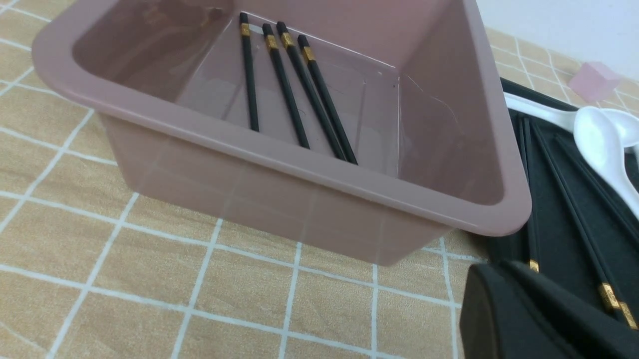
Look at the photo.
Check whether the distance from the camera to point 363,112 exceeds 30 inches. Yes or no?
No
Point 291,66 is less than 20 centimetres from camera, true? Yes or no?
No
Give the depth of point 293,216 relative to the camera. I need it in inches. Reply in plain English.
Seen from the camera, point 293,216 lies at a depth of 9.1 inches.
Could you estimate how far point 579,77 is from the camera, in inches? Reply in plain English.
From the lens, point 579,77 is about 21.2 inches away.
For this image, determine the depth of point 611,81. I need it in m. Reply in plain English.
Point 611,81 sits 0.523 metres from the camera.
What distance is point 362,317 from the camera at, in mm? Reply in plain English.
Point 362,317 sits 241 millimetres from the camera.
